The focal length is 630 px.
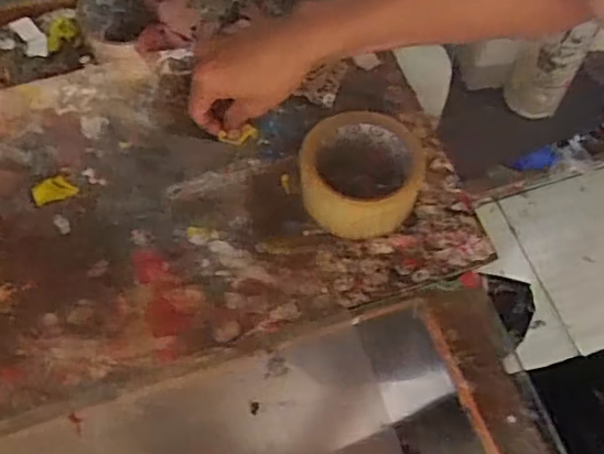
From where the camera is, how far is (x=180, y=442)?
0.47m

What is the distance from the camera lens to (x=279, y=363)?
0.50 meters

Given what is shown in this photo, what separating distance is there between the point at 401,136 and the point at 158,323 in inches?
10.04

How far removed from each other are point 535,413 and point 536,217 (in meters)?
0.80

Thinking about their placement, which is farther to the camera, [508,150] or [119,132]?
[508,150]

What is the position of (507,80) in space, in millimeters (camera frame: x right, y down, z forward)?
(281, -200, 863)

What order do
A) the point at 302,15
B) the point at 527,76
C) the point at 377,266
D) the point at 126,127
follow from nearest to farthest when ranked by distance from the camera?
1. the point at 302,15
2. the point at 377,266
3. the point at 126,127
4. the point at 527,76

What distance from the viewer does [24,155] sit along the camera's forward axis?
566mm

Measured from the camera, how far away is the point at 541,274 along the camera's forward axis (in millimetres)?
1189

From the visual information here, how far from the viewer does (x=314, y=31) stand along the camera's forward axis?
47.3cm

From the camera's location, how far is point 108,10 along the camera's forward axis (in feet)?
2.00

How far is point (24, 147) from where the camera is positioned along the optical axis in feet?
1.85

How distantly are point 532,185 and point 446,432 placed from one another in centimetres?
83.6

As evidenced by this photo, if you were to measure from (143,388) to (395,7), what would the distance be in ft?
1.13

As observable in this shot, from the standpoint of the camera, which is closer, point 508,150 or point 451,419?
point 451,419

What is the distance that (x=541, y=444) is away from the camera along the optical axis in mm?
474

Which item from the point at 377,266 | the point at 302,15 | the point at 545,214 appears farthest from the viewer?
the point at 545,214

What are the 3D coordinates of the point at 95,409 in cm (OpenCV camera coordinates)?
(-15.7, 13.8, 47.8)

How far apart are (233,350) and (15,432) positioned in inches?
6.70

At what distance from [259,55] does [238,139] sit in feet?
0.39

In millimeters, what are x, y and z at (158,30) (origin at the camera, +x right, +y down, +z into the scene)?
(-128, -175, 562)

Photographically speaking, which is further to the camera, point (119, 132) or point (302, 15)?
point (119, 132)

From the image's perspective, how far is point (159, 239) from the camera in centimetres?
54.2
